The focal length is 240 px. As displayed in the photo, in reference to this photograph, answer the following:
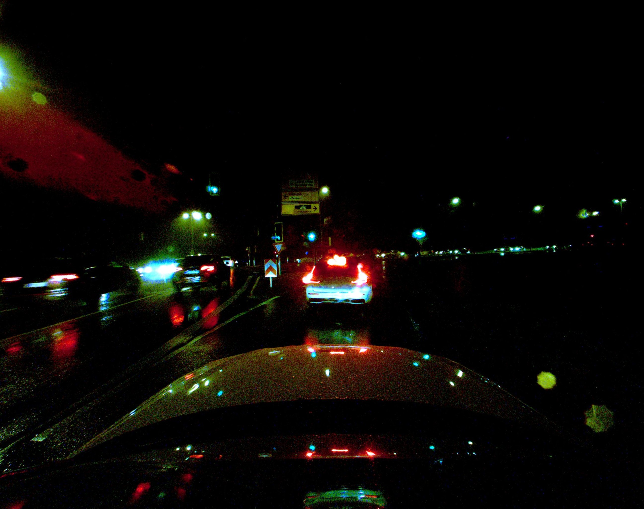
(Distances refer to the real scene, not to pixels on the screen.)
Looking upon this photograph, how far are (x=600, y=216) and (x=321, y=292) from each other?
36.9 meters

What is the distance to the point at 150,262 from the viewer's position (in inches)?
404

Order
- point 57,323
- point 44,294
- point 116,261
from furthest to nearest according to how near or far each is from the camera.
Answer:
1. point 116,261
2. point 44,294
3. point 57,323

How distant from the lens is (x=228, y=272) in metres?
13.4

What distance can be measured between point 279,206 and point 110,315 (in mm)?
10451

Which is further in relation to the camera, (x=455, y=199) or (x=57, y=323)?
(x=455, y=199)

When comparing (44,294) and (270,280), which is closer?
(44,294)

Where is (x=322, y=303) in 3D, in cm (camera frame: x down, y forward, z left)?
(125, 603, 9)

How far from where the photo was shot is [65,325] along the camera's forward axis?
552 cm

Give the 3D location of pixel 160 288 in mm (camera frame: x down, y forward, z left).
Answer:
(1307, 9111, 6263)

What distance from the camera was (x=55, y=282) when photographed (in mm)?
7009

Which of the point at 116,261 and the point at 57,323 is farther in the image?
the point at 116,261

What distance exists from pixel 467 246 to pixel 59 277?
296 feet

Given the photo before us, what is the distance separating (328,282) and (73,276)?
7921 millimetres

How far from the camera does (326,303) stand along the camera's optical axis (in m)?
6.05

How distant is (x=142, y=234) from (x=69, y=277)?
36.9 m

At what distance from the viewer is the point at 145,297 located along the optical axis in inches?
356

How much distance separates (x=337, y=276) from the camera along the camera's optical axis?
19.9ft

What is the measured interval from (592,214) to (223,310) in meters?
34.0

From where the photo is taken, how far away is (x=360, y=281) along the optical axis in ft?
20.1

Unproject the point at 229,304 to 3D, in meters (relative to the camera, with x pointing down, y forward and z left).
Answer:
(1.58, 7.44, 3.00)

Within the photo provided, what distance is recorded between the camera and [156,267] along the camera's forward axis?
1009 centimetres

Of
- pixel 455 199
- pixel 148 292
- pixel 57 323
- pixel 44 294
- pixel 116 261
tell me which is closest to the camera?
pixel 57 323
